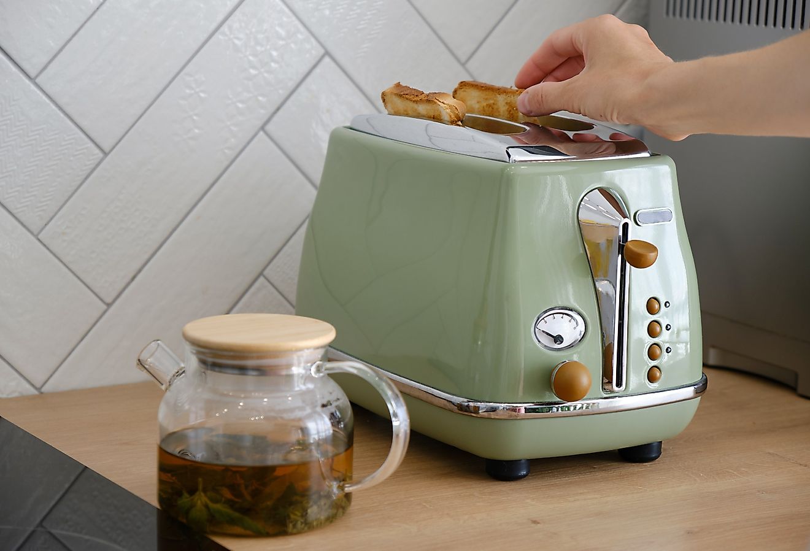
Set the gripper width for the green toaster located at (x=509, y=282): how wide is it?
Around 9.4 inches across.
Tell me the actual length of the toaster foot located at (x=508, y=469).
About 1.1 inches, I think.
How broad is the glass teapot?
Roughly 6.3 inches.
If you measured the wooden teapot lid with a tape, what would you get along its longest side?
Somewhere around 3.6 inches.
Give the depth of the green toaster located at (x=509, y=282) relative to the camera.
The green toaster located at (x=509, y=282) sits about 40.2 inches away.
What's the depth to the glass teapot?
Roughly 37.2 inches.
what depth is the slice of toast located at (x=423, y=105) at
About 45.0 inches.
